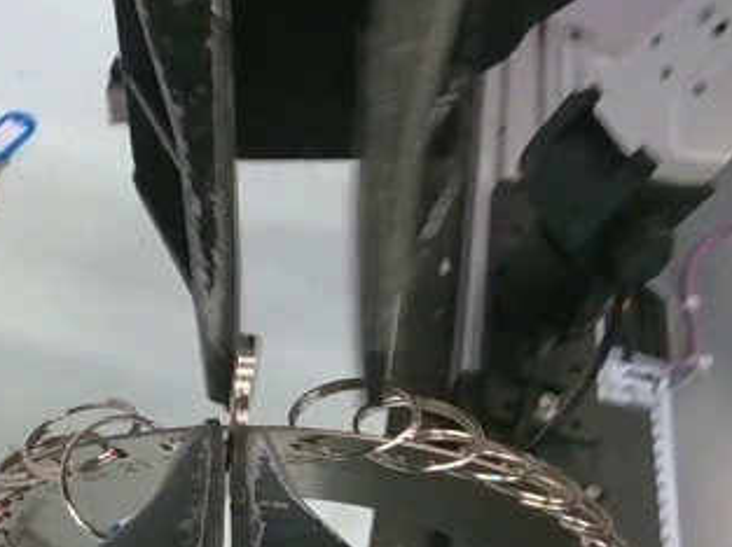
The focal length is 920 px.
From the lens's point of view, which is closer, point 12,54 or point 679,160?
point 679,160

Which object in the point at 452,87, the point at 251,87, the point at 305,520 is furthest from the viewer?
the point at 251,87

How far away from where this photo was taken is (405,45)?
0.154 meters

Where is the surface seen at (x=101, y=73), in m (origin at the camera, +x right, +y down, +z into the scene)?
(-0.185, -0.140, 0.631)

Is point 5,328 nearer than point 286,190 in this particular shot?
Yes

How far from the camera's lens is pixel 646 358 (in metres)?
0.593

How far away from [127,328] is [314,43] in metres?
0.342

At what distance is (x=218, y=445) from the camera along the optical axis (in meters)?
0.133

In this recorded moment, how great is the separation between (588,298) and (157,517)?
470mm

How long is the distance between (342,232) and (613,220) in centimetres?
18.1

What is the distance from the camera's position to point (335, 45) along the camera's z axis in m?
0.197

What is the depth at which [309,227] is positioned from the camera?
59.3cm

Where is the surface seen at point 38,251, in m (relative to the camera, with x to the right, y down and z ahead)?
(-0.193, -0.014, 0.522)

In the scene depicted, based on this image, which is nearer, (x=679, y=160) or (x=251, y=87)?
(x=251, y=87)

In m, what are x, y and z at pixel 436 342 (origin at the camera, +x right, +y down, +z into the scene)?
(0.042, 0.043, 0.573)

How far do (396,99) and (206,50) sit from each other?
32mm

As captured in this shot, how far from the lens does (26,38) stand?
633 mm

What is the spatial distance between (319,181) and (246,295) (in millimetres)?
114

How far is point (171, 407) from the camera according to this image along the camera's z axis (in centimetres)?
48.2

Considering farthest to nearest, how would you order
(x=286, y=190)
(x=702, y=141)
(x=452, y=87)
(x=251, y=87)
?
(x=286, y=190) → (x=702, y=141) → (x=251, y=87) → (x=452, y=87)

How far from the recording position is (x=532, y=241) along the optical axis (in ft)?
1.842

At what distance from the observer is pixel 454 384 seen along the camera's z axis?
550 millimetres

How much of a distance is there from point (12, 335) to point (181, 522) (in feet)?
1.379
